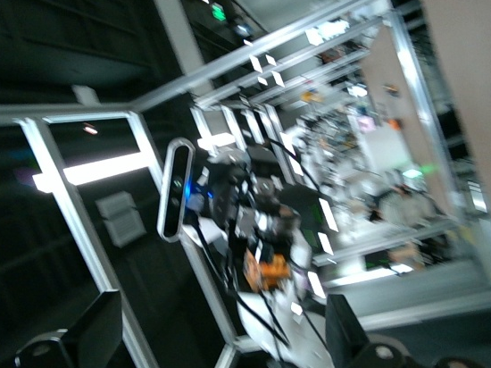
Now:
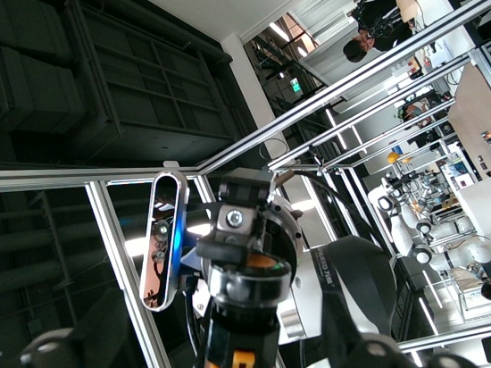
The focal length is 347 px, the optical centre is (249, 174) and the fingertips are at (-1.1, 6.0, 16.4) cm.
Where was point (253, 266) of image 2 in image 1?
[283, 213]
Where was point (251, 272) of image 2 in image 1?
[282, 216]
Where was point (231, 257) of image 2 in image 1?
[272, 209]
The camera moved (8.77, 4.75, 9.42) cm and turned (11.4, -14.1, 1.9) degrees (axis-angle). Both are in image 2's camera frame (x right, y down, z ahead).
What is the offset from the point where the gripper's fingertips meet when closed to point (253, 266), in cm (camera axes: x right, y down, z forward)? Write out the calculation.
Same point in image 1: (283, 213)
Lens distortion: small
Corrected for the turn = (283, 213) rotated by (-11.4, 14.1, -1.9) degrees = (380, 288)
Disparity in x = 380 - 253 = 127 px
Pixels from centre = 380 - 249 = 131 px
Depth = (focal length * move right - pixels from centre * move ahead) / disparity = (347 * 8.77 - 131 * 9.42) / 127 = (3043.19 - 1234.02) / 127 = 1809.17 / 127 = 14.2 cm
Right of the camera = (x - centre x) * depth / focal length = (253 - 249) * 14.2 / 347 = 0.2 cm
Down from the camera = (y - centre y) * depth / focal length = (266 - 174) * 14.2 / 347 = 3.8 cm
From the fingertips = (right, down, depth) - fingertips = (0.2, 3.8, 14.2) - (-1.1, 6.0, 16.4) = (1.3, -2.2, -2.2) cm
Would the fingertips close on that exact spot? no
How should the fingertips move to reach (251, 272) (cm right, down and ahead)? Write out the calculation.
Same point in image 1: (282, 216)
Lens distortion: small
Corrected for the turn = (282, 216) rotated by (-11.4, 14.1, -1.9) degrees = (379, 291)
Disparity in x = 379 - 251 = 128 px
Pixels from centre = 379 - 249 = 130 px
Depth = (focal length * move right - pixels from centre * move ahead) / disparity = (347 * 8.77 - 130 * 9.42) / 128 = (3043.19 - 1224.6) / 128 = 1818.59 / 128 = 14.2 cm
Right of the camera = (x - centre x) * depth / focal length = (251 - 249) * 14.2 / 347 = 0.1 cm
Down from the camera = (y - centre y) * depth / focal length = (272 - 174) * 14.2 / 347 = 4.0 cm
From the fingertips = (right, down, depth) - fingertips = (0.1, 4.0, 14.2) - (-1.1, 6.0, 16.4) = (1.2, -2.0, -2.2) cm
Would the fingertips close on that exact spot? no
